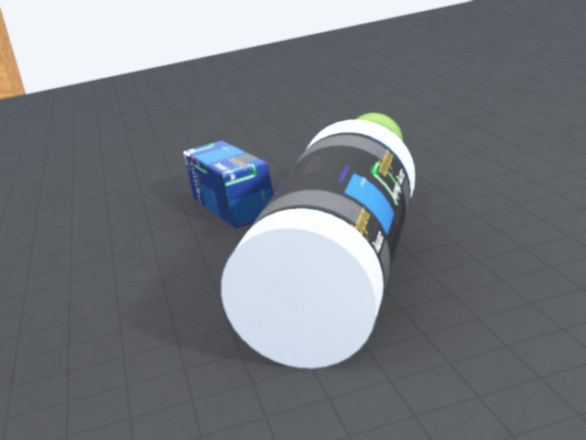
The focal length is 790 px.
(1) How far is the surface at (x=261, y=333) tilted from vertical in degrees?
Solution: 0 degrees
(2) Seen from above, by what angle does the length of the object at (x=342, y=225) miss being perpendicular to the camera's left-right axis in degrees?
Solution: 18 degrees
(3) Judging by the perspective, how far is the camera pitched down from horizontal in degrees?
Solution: 22 degrees
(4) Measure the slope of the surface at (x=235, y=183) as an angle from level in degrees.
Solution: 90 degrees
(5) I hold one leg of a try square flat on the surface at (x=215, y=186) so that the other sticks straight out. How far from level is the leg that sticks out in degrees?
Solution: 0 degrees
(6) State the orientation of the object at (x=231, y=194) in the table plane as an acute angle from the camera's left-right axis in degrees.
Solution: 63 degrees
